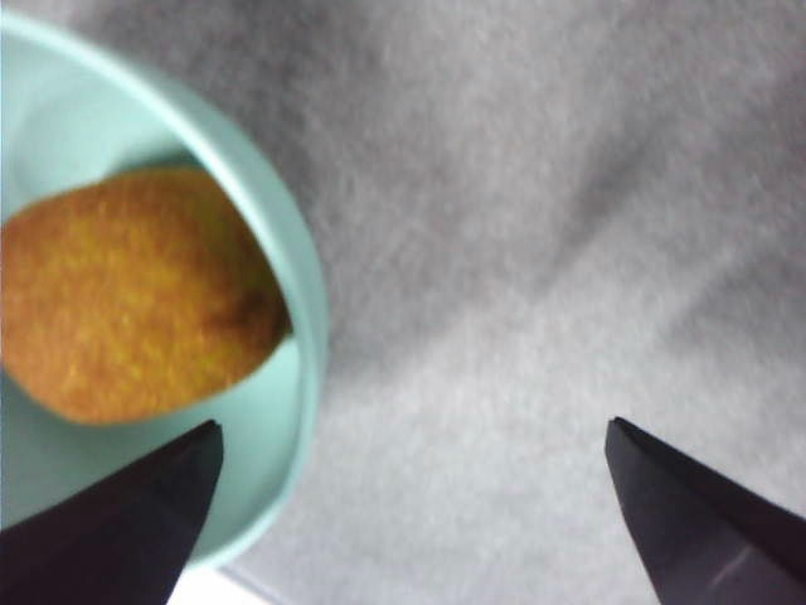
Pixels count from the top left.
Prompt: In this image, is the yellowish fruit at 132,296 less than 200 millimetres from the tips of the fingers? (yes/no)
Response: yes

